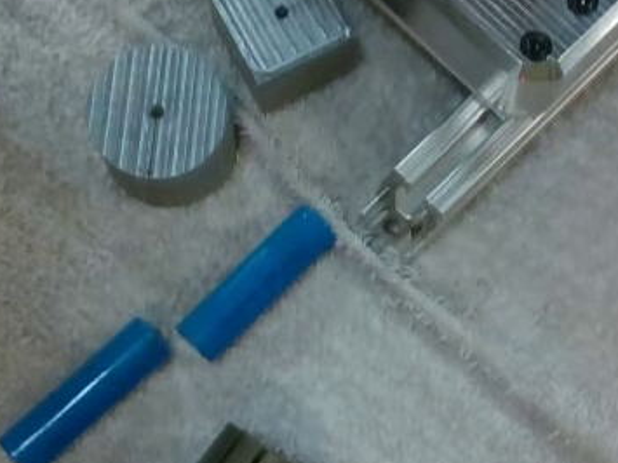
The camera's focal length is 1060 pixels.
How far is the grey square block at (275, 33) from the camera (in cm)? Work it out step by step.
Real size ~ 4.0 cm
Edges: (234, 55), (335, 3)
Apparent size = sqrt((335 - 234)**2 + (55 - 3)**2) = 114 px
Distance = focal length * real size / apparent size = 1060 * 4.0 / 114 = 37.2 cm
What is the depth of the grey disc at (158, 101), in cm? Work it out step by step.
Real size ~ 5.4 cm
Edges: (151, 45), (171, 204)
Apparent size = sqrt((171 - 151)**2 + (204 - 45)**2) = 160 px
Distance = focal length * real size / apparent size = 1060 * 5.4 / 160 = 35.8 cm
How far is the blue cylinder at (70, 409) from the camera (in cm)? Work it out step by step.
Real size ~ 6.5 cm
Edges: (13, 461), (158, 333)
Apparent size = sqrt((158 - 13)**2 + (461 - 333)**2) = 193 px
Distance = focal length * real size / apparent size = 1060 * 6.5 / 193 = 35.7 cm
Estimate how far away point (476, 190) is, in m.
0.378
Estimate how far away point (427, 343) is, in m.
0.384
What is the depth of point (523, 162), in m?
0.395
